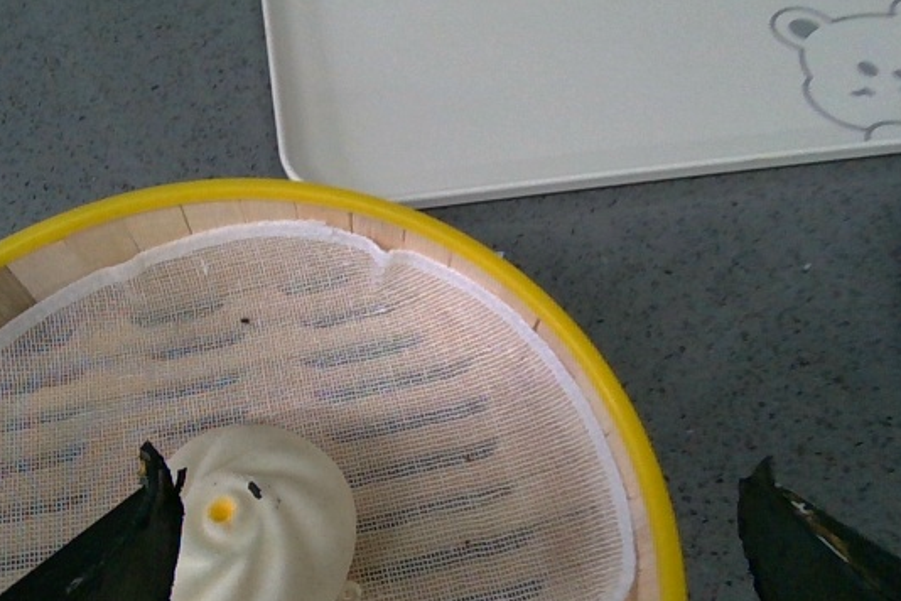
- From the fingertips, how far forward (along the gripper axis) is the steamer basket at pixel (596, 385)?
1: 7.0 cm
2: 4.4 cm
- 1: 7.0 cm
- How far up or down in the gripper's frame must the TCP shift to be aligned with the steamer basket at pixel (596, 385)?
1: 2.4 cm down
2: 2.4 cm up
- 1: 2.4 cm down
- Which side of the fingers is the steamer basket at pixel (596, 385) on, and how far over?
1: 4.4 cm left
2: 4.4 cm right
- 2: 4.4 cm right
